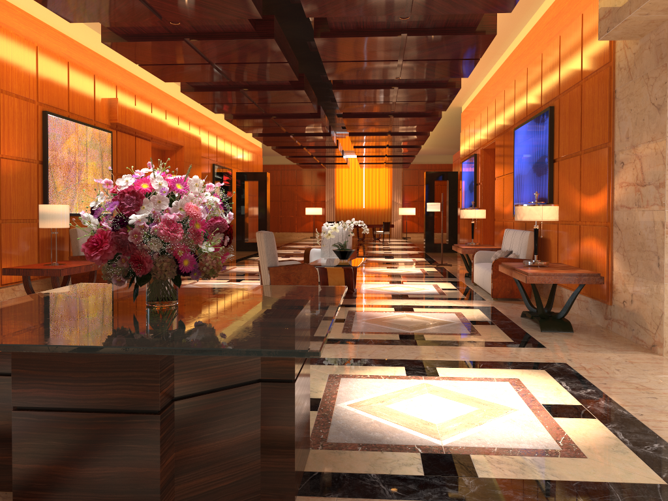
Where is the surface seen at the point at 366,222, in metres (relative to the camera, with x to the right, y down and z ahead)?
(1.68, -0.27, 29.45)

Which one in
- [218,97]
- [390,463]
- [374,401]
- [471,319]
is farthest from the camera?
[218,97]

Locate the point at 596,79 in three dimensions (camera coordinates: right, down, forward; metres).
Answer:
(2.77, -1.55, 6.09)

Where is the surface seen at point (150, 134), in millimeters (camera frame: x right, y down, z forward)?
(-3614, -1837, 11377)

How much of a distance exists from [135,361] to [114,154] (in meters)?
8.99

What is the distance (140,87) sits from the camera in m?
11.3

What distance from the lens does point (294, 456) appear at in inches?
90.9

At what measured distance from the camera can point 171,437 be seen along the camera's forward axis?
205 centimetres

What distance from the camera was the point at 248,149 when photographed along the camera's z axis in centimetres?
2077

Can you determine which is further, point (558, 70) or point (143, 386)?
point (558, 70)

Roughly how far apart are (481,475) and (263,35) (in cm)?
580

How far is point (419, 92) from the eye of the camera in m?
10.0

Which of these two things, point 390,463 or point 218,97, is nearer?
point 390,463

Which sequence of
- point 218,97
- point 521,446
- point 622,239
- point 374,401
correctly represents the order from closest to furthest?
point 521,446, point 374,401, point 622,239, point 218,97

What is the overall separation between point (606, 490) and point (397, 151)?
17.2 meters

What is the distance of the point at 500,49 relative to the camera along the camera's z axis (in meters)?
10.5

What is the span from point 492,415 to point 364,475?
3.62 ft

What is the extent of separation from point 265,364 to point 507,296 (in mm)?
6038

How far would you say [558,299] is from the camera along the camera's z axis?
294 inches

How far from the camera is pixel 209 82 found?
9.72 m

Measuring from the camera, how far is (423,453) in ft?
9.22

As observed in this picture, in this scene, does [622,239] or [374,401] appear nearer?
[374,401]

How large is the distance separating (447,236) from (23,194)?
1298 centimetres
